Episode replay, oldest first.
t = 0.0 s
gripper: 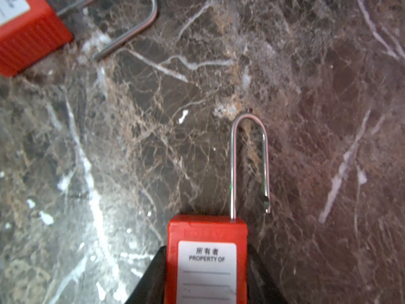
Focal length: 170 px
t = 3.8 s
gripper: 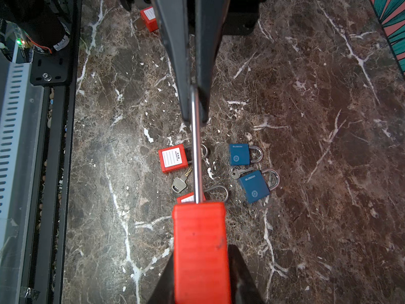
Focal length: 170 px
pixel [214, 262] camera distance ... 6.5 centimeters.
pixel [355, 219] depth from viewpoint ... 30.0 centimeters.
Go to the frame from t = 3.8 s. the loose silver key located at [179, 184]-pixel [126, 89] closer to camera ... The loose silver key located at [179, 184].
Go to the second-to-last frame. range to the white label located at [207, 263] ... 7.2 centimeters.
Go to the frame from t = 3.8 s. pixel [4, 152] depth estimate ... 30.5 centimeters.
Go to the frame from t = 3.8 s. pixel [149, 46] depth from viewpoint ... 37.9 centimeters.
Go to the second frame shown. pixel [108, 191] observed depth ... 29.8 centimeters.
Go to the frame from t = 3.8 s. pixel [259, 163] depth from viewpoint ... 32.1 centimeters.
